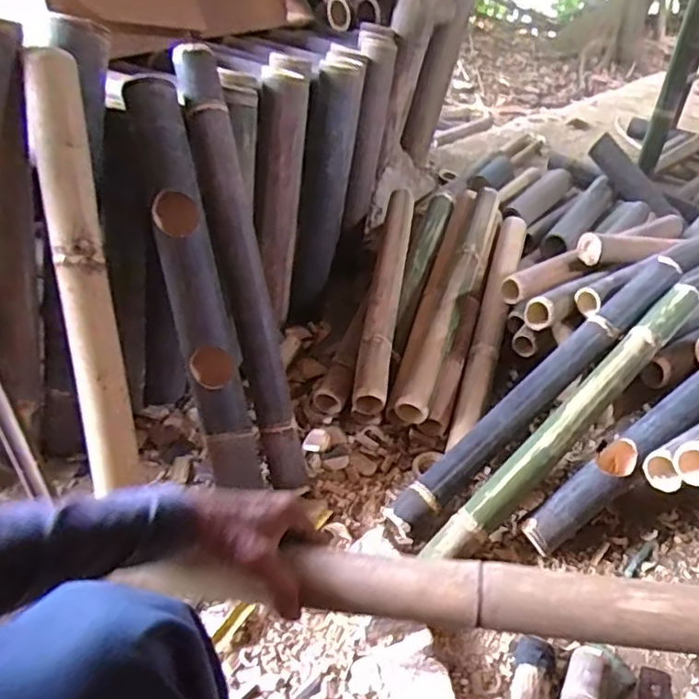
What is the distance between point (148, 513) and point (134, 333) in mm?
711

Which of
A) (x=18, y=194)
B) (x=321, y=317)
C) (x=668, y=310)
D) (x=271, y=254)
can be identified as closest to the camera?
(x=18, y=194)

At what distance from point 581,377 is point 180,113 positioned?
2.324ft

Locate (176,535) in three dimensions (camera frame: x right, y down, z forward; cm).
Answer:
(-12.3, 13.6, 42.9)

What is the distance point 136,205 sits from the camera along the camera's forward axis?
98.5 cm

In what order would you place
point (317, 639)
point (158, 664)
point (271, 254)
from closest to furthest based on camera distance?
1. point (158, 664)
2. point (317, 639)
3. point (271, 254)

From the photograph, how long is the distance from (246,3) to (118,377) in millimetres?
876

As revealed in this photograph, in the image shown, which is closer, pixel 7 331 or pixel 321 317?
pixel 7 331

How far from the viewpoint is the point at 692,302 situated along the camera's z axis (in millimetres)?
959

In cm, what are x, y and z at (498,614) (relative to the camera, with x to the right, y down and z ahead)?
(11.2, 20.0, 41.2)

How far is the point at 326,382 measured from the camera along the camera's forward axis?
1084 mm

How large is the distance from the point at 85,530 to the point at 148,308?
2.449 feet

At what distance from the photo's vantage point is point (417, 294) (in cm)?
123.5

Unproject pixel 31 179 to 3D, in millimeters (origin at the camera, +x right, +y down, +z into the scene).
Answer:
(-401, -207, 863)

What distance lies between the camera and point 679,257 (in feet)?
3.819

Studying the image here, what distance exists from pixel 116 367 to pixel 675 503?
0.893m

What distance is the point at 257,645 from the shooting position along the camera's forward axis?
751mm

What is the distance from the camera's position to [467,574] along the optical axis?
429 millimetres

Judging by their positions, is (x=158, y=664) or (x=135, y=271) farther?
(x=135, y=271)

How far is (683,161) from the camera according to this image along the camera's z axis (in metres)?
1.900

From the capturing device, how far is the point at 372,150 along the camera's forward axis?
136.5 cm

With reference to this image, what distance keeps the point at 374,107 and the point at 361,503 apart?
832 millimetres
